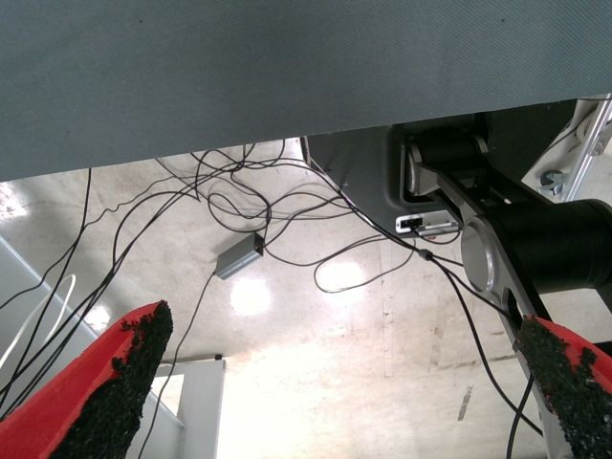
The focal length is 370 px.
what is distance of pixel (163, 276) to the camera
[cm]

About 157.6 centimeters.

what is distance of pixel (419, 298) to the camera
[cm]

About 181.8 centimeters.

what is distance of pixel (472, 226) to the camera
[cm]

About 52.5 centimeters.

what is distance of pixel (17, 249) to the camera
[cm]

About 140.3 centimeters.

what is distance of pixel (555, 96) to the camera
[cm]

About 18.9 centimeters.

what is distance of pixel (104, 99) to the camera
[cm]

About 17.3 centimeters.

